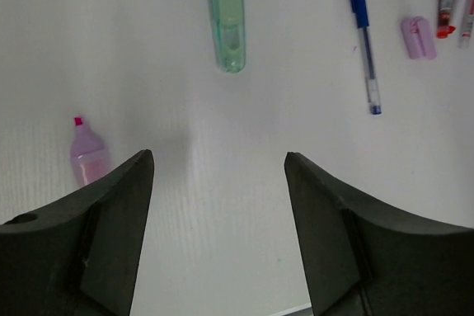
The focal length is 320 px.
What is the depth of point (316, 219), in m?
0.102
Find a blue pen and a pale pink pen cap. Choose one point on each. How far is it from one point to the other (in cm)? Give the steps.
Blue pen: at (359, 2), depth ≈ 29.7 cm
Pale pink pen cap: at (419, 35), depth ≈ 31.4 cm
Difference across the image ≈ 7.2 cm
Depth difference = 31.4 - 29.7 = 1.7 cm
Straight-line distance = √(difference across the image² + depth difference²) = √(7.2² + 1.7²) = 7.4 cm
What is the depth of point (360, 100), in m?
0.307
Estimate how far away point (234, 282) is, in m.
0.264
